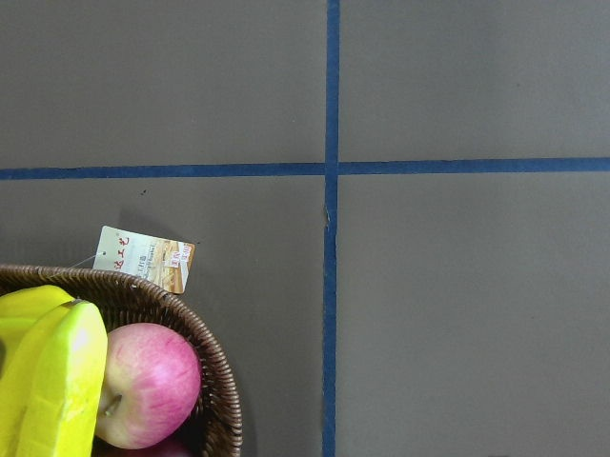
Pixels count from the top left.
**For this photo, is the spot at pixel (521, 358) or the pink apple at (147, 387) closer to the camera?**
the pink apple at (147, 387)

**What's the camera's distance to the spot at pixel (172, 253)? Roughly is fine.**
36 cm

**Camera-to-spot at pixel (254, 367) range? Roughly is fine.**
35 cm

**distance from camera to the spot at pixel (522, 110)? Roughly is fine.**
33 cm

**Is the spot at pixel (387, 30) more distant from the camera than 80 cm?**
nope

